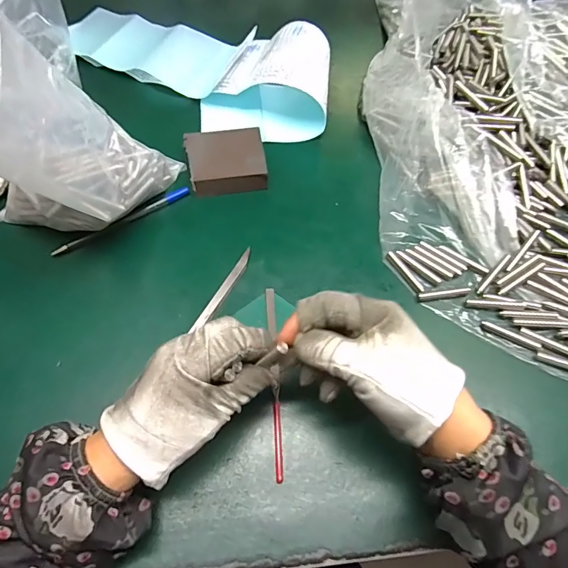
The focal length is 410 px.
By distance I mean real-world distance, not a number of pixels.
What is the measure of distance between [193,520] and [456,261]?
1.009ft

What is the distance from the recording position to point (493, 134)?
41.8 cm

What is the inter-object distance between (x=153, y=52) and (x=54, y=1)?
0.15 meters

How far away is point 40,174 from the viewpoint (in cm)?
26.8

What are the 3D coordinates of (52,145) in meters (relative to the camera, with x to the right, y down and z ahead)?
(-0.157, -0.094, 0.278)

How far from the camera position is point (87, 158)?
0.32 meters

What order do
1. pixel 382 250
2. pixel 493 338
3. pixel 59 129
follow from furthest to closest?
pixel 382 250 > pixel 493 338 > pixel 59 129

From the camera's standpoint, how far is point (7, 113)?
235mm

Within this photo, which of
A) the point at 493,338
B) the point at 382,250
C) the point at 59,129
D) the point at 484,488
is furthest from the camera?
the point at 382,250

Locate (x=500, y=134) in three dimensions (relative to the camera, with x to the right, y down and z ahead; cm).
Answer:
(22.1, -15.3, 42.1)

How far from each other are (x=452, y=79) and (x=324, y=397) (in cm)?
39.4

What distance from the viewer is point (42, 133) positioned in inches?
10.55

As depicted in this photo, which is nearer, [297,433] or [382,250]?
[297,433]

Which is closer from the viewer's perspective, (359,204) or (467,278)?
(467,278)

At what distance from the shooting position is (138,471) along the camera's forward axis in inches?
9.49

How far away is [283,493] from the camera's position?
0.965 ft

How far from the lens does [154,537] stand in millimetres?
282

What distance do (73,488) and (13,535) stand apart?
37 mm

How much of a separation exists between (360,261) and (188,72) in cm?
33.7

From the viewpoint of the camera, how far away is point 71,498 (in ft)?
0.76

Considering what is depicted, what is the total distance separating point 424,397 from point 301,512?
134 millimetres

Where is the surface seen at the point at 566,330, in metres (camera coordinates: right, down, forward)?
(0.242, 0.039, 0.352)

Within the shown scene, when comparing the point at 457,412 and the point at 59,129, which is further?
the point at 59,129
